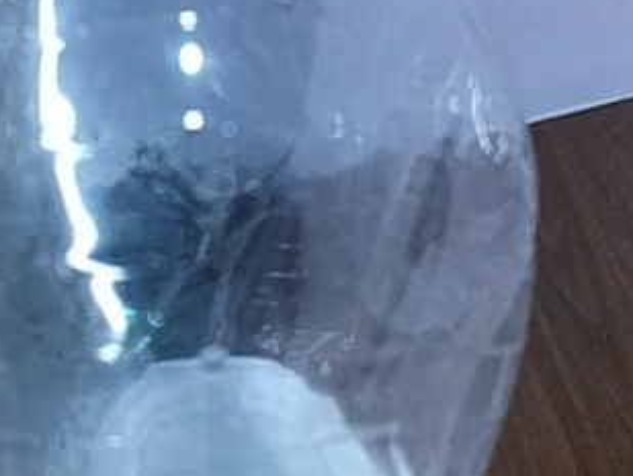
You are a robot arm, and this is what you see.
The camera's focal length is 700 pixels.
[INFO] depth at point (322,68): 5.5 cm
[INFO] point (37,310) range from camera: 5.4 cm
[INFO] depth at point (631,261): 49.8 cm
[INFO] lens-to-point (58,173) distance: 5.3 cm
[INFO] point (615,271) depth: 49.6 cm
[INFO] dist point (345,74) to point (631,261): 50.3 cm
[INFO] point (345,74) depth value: 5.6 cm
